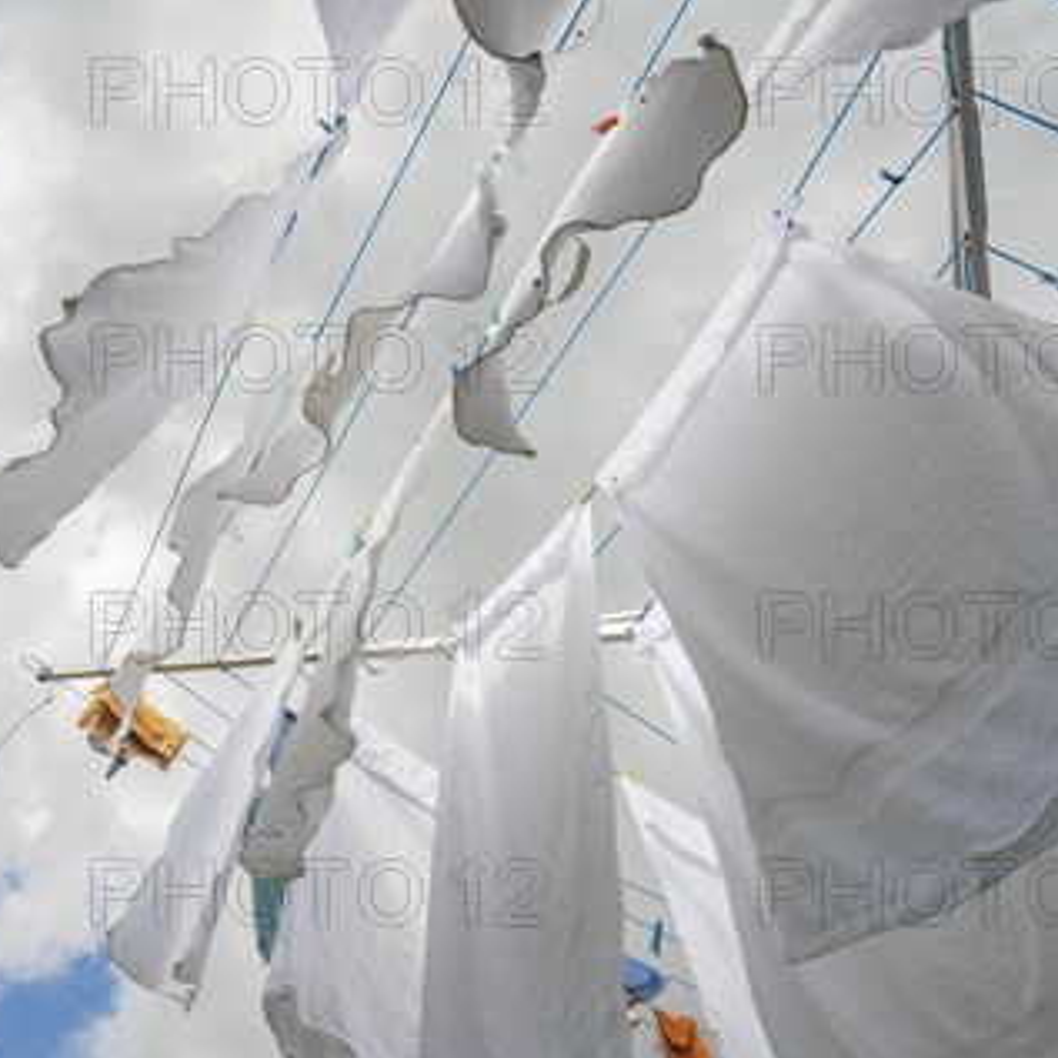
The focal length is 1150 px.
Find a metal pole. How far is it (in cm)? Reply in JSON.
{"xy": [966, 165], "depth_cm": 187.8}
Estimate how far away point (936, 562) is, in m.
1.341
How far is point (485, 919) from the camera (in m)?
1.894
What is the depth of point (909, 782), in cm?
123.9
